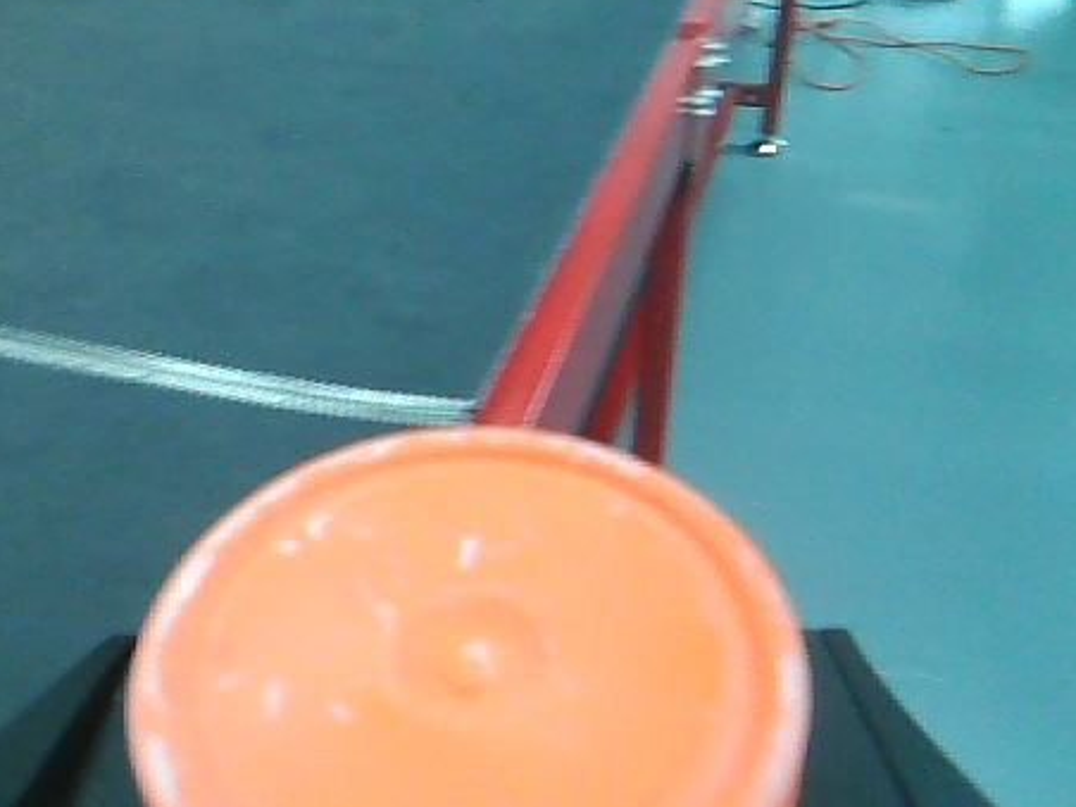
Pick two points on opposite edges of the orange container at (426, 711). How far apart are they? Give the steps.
Real size: about 4.9 cm
Endpoints: (127, 711), (808, 711)
Size in pixels = 808 - 127 = 681 px
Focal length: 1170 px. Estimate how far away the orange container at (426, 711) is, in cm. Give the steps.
Distance from the camera = focal length * real size / size in pixels = 1170 * 4.9 / 681 = 8.4 cm
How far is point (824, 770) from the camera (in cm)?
9.1
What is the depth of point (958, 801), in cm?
8.8
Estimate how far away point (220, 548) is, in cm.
10.5
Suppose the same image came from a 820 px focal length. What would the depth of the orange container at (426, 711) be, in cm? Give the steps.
Distance from the camera = focal length * real size / size in pixels = 820 * 4.9 / 681 = 5.9 cm
